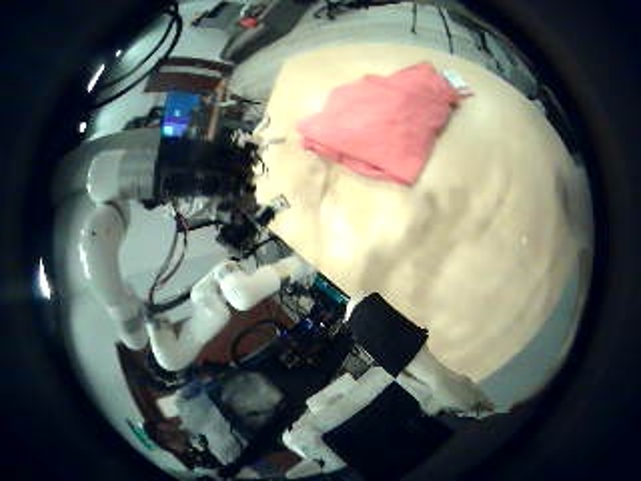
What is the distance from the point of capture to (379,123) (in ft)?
0.86

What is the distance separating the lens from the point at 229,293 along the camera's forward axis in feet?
1.18

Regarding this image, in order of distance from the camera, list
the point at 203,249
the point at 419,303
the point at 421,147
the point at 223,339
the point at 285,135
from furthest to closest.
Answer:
the point at 203,249, the point at 223,339, the point at 285,135, the point at 419,303, the point at 421,147

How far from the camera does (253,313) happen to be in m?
1.58

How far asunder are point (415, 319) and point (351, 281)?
0.690 ft

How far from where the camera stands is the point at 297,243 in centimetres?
54.4

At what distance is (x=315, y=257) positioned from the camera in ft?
1.64

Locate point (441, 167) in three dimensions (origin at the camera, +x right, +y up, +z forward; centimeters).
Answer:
(25.9, 14.2, 23.3)

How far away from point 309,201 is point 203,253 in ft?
6.92

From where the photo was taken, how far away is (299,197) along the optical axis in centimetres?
49.4

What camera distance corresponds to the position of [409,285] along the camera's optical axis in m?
0.32

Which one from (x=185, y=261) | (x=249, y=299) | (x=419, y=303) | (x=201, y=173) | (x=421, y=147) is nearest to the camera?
(x=201, y=173)

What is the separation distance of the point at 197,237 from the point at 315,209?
7.623ft

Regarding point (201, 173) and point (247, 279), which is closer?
point (201, 173)

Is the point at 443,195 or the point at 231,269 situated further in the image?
the point at 231,269

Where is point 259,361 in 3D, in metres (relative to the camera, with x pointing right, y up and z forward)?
(-0.278, -0.622, 0.584)

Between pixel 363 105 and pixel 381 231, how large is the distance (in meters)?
0.31

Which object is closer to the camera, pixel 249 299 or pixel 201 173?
pixel 201 173

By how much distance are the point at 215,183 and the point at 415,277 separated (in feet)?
1.42

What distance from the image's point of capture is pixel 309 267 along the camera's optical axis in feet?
1.84

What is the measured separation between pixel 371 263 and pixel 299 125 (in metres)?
0.42

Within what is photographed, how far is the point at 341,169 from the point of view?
381mm

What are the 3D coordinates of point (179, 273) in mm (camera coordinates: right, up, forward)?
(-1686, -459, 1430)
